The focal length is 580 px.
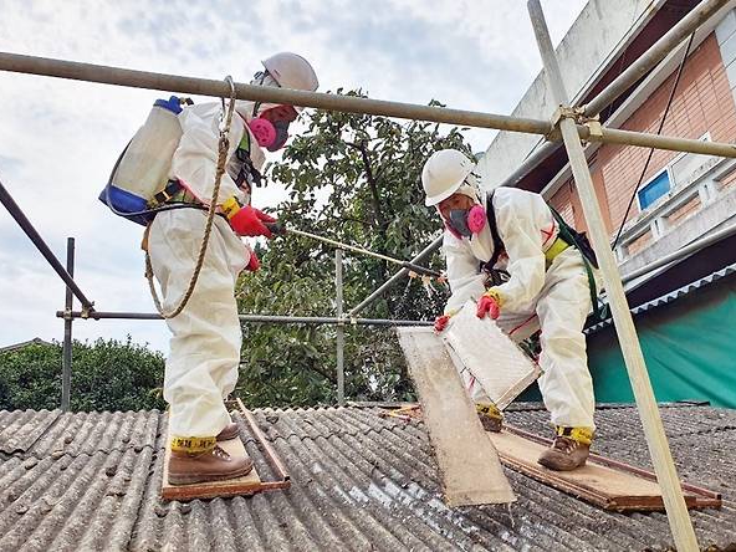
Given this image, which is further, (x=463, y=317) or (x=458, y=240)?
(x=458, y=240)

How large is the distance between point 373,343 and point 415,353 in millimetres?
6322

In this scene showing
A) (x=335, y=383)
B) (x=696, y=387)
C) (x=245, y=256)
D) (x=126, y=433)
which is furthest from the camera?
(x=335, y=383)

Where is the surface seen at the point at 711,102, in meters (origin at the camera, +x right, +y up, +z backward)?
(4.11, 2.07, -6.78)

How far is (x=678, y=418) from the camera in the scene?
4.61 m

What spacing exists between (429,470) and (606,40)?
276 inches

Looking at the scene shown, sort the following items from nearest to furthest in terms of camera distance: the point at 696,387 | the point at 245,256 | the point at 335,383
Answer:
the point at 245,256, the point at 696,387, the point at 335,383

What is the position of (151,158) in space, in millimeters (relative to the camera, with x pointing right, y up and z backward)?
(-932, 505, -2498)

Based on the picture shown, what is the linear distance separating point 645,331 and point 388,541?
5.96 metres

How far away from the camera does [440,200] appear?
322 cm

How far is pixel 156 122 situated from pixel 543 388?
2175 millimetres

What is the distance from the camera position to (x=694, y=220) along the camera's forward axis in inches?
249

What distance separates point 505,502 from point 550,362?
0.90m

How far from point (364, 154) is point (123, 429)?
679 centimetres

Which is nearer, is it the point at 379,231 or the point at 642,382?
the point at 642,382

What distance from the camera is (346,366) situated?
8.80 m

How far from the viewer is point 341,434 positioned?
3624mm

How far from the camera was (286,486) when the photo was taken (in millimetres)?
2372

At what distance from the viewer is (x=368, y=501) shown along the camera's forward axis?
2.27 metres

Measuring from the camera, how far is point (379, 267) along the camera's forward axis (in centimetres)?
945

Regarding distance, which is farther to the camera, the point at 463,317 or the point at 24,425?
the point at 24,425

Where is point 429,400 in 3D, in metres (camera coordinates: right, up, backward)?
(0.27, -0.54, -2.50)

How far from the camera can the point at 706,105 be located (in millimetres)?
6857
